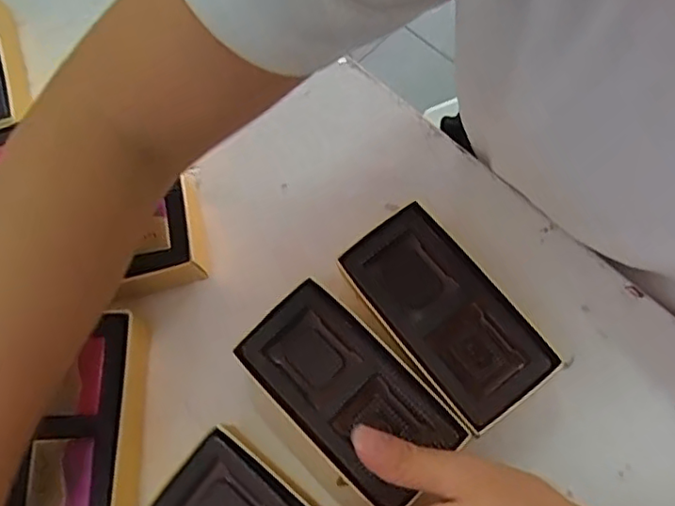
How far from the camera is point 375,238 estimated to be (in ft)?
1.06

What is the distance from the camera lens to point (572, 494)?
298mm

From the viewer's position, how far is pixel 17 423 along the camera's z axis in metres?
0.29

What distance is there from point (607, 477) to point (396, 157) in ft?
0.69

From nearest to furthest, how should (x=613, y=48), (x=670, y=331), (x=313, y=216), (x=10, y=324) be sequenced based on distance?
(x=613, y=48) < (x=10, y=324) < (x=670, y=331) < (x=313, y=216)

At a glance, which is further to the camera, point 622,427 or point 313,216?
point 313,216

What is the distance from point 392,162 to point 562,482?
0.20m

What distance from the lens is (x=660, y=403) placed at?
306mm

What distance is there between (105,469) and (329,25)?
23.4 centimetres

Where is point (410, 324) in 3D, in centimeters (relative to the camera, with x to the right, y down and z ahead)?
(3.8, 3.6, 31.1)

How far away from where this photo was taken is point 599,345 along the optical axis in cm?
32.0

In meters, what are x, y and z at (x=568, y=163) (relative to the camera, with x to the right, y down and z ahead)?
(0.106, -0.041, 0.276)

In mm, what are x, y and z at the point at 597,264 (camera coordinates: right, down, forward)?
(147, 7, 336)

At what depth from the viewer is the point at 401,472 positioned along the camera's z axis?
25.7cm

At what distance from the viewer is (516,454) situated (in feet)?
1.00

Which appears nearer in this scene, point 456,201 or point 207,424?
point 207,424

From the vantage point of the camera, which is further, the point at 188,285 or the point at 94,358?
the point at 188,285

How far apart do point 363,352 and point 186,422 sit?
10.0 cm

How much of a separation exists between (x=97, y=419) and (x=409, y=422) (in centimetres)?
15.5

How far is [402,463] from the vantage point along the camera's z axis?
258 millimetres

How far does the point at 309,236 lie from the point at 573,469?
0.19 m

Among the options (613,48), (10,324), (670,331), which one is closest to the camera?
(613,48)

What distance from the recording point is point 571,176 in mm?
283
